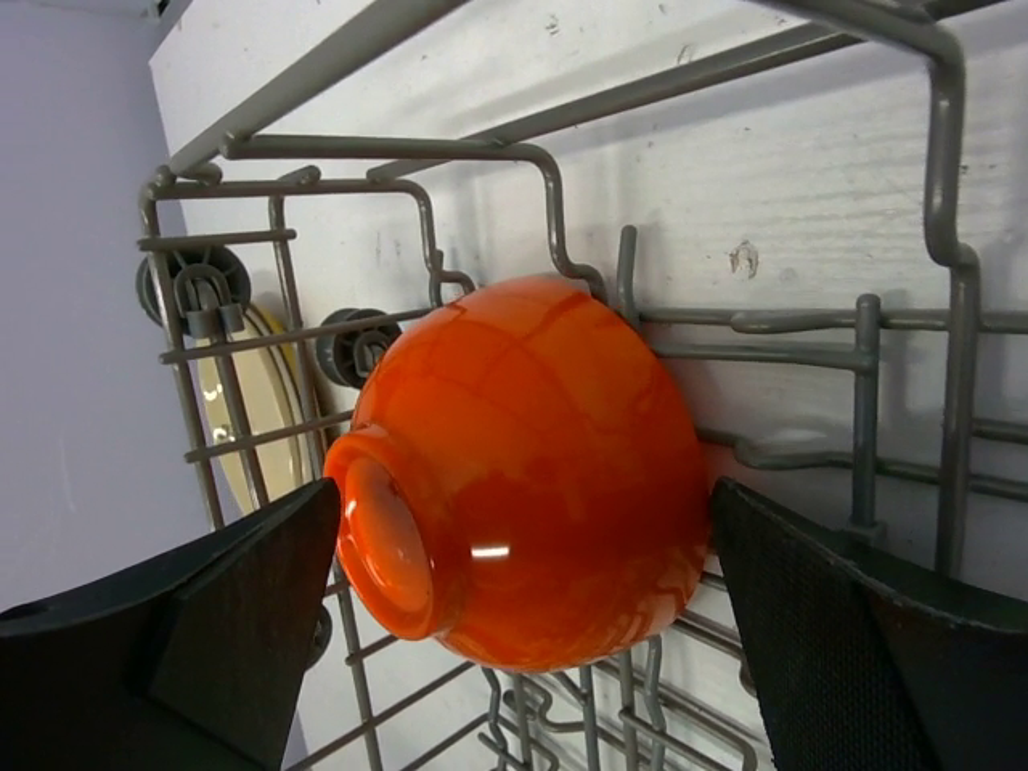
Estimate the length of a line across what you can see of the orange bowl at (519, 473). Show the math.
Actual span ≈ 8.8 cm
Edge pixels: (448, 305), (579, 662)
Span in pixels = √((579 − 448)² + (662 − 305)²) = 380 px
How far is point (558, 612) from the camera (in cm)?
13.0
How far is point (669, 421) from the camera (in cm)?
13.9
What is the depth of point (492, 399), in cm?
13.2
